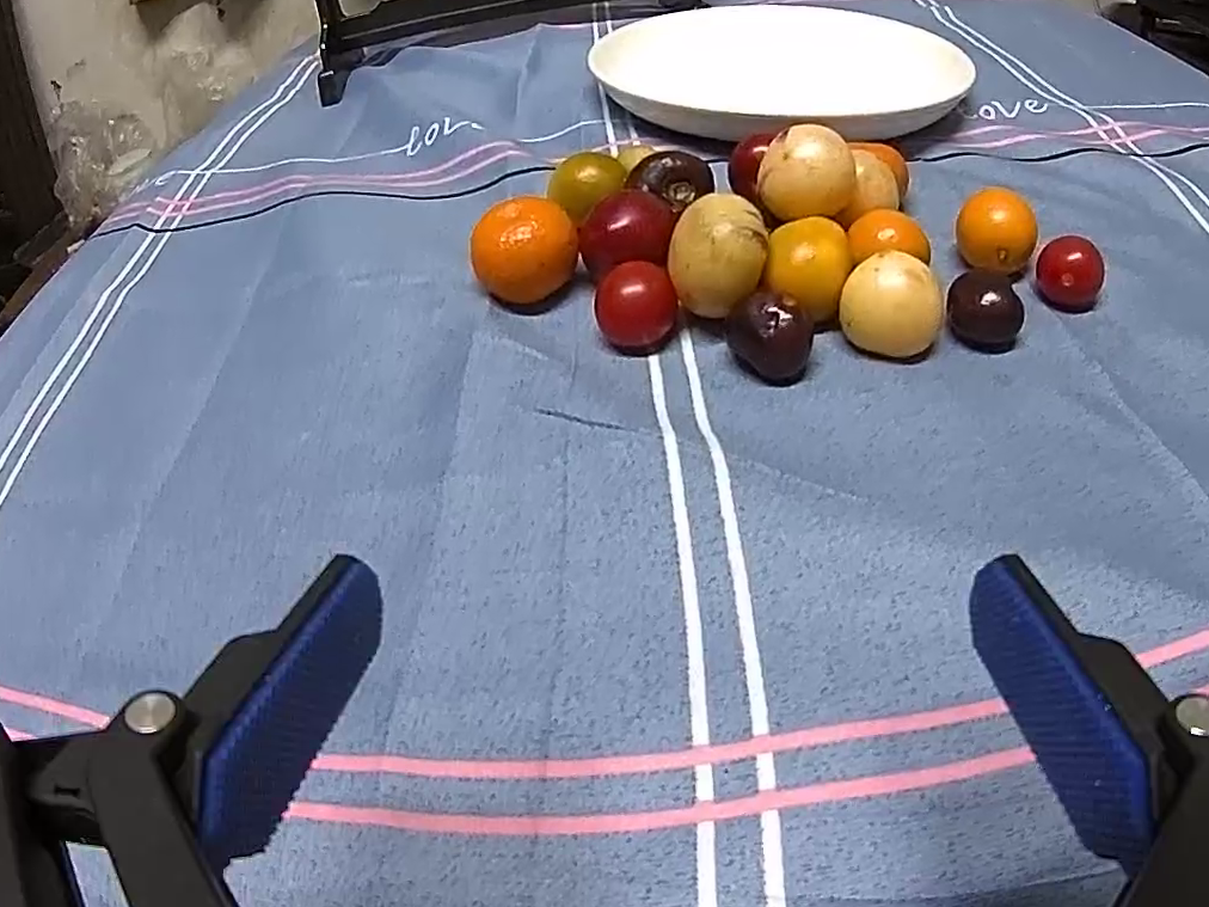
The small red fruit at <1072, 274> sits, compared with the large orange at <522, 247>, to the right in the photo.
Relative to the dark purple fruit at <771, 335>, the small red fruit at <1072, 274> is on the right in the image.
The large orange at <522, 247>, as compared with the pale yellow fruit at <894, 304>, is found further to the left in the image.
The large orange at <522, 247>, compared to the fruits, appears on the left side in the image.
